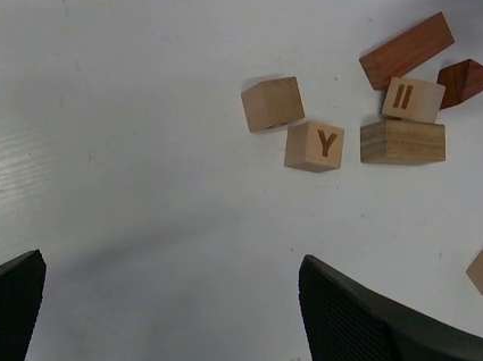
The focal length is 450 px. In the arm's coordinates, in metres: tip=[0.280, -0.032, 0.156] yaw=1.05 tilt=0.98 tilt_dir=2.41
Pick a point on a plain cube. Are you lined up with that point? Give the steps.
Plain cube: pixel (271, 103)
Spot straight below the gripper: (108, 251)
Gap right in the picture ≈ 0.104 m
Gap up in the picture ≈ 0.101 m
Picture right, in the arm's axes = (cos(yaw), sin(yaw)) = (cos(1.05), sin(1.05)) = (0.498, 0.867)
Picture up, in the arm's axes = (-sin(yaw), cos(yaw)) = (-0.867, 0.498)
Move = gap right × picture right + gap up × picture up = 0.104 × (0.498, 0.867) + 0.101 × (-0.867, 0.498) = (-0.036, 0.140) m
Target = tip + move = (0.280, -0.032) + (-0.036, 0.140) = (0.244, 0.108) m
Distance to move = √((-0.036)² + 0.140²) = 0.145 m
Lined up (within 0.02 m)? 0.145 ≥ 0.02, so no
